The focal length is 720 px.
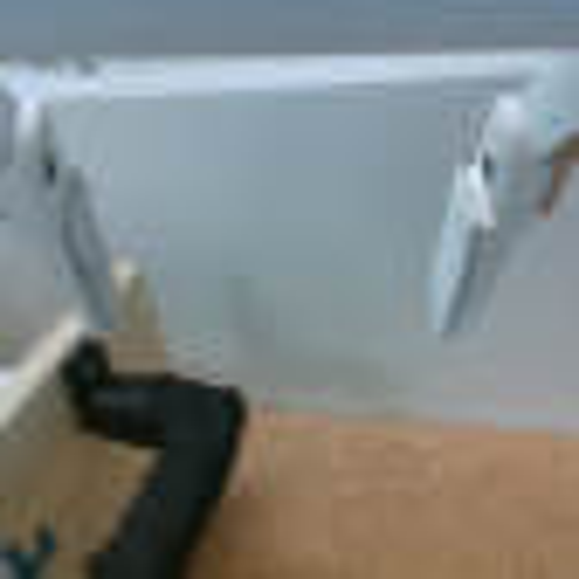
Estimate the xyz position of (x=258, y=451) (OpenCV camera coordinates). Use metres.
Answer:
(-0.027, 0.115, 0.515)

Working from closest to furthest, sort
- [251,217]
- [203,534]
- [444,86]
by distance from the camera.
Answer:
1. [203,534]
2. [444,86]
3. [251,217]

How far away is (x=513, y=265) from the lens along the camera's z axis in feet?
1.43

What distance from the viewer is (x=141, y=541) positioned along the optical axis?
253 mm

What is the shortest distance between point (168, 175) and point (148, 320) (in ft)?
0.38

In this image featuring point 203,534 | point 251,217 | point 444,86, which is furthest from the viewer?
point 251,217

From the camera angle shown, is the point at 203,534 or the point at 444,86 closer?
the point at 203,534

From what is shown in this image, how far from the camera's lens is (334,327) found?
496 millimetres

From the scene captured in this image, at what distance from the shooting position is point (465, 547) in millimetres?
423

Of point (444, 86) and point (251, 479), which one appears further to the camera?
point (251, 479)

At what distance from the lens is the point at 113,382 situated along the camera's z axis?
32.7cm

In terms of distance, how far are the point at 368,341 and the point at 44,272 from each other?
24.6 centimetres

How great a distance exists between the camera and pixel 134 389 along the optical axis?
1.057 feet

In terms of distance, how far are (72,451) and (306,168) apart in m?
0.21

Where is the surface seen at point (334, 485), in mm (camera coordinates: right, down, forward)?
(25, 129, 477)

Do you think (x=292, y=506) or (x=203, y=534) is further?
(x=292, y=506)

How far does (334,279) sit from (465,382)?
0.11 m

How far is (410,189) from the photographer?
42.6 centimetres

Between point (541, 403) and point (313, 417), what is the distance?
160 mm

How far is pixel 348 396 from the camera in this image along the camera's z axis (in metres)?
0.53

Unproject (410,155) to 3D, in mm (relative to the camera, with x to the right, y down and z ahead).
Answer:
(65, -78, 415)

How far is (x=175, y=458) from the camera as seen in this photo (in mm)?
283

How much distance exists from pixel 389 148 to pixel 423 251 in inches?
2.75
